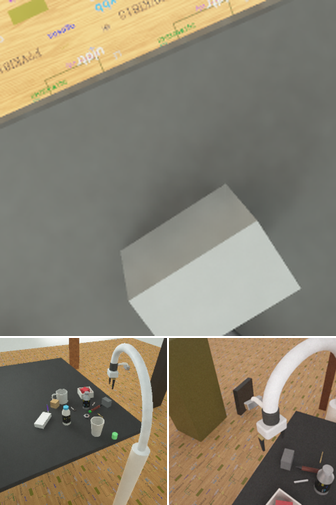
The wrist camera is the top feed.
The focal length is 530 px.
Q1. distance from camera to the block at (x=203, y=273)?
A1. It's 21.7 centimeters away.

Q2. the depth at the spot at (x=245, y=33)?
A2. It's roughly 24.1 centimeters from the lens.

Q3. what depth is the spot at (x=152, y=34) at
A3. The depth is 105.0 centimeters.

Q4. If you measured straight from the spot at (x=253, y=276) to the block at (x=203, y=273) with a ruler, what would you get?
A4. Estimated: 2.0 centimeters.

Q5. Estimate how far from the lens the spot at (x=253, y=276) is.
A5. Close to 22.1 centimeters.

